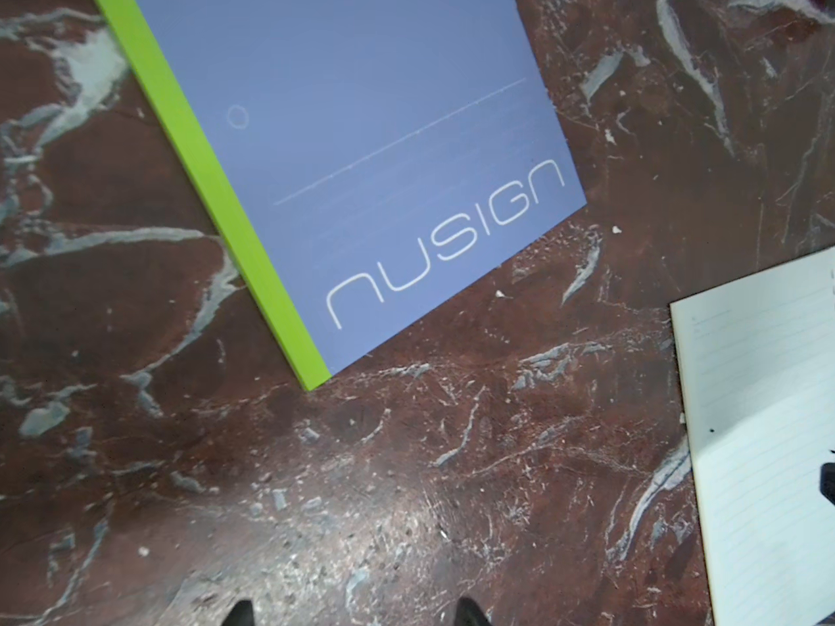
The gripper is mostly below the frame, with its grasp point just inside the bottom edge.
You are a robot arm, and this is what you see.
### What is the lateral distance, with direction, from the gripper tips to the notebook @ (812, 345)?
28.1 cm to the right.

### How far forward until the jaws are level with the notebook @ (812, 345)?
18.3 cm.

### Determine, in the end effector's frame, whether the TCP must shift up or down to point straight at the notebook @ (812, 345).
Down.

